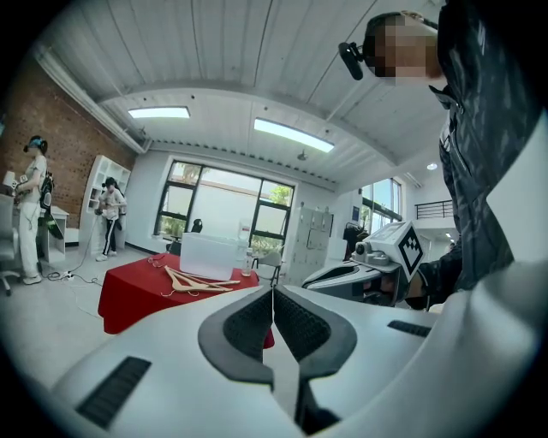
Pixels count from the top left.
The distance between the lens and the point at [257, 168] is 3.2 metres.
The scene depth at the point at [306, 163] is 3.0 metres.
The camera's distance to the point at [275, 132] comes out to 1.7 metres.
